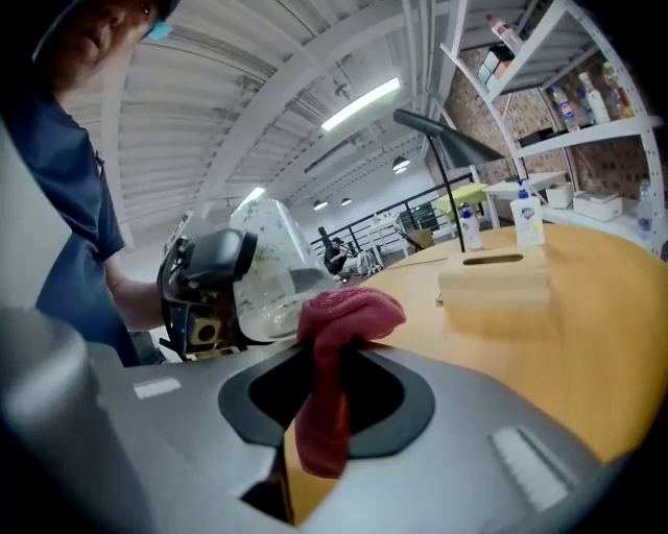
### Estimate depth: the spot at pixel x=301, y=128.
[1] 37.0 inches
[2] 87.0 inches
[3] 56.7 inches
2

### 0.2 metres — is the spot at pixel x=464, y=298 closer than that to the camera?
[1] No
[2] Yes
1

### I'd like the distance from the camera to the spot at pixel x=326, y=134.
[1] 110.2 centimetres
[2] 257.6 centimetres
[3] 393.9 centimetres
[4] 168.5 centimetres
2

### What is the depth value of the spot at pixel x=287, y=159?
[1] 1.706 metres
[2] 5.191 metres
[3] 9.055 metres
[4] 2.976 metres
4

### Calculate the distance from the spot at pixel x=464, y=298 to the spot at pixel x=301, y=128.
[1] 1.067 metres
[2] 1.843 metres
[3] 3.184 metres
3

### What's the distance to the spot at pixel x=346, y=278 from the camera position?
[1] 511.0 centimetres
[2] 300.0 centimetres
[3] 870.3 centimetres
2

